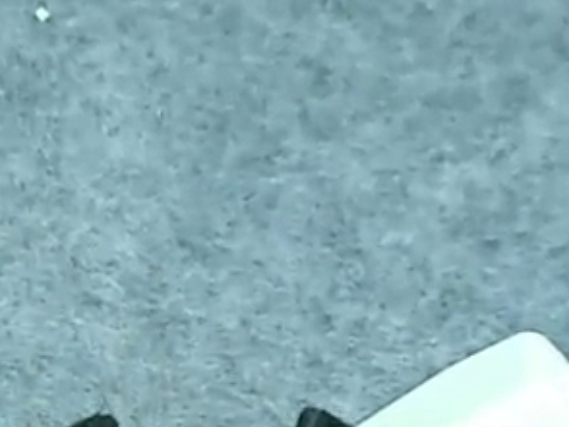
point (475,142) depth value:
14.4 cm
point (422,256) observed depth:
15.5 cm
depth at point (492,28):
13.6 cm
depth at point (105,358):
17.6 cm
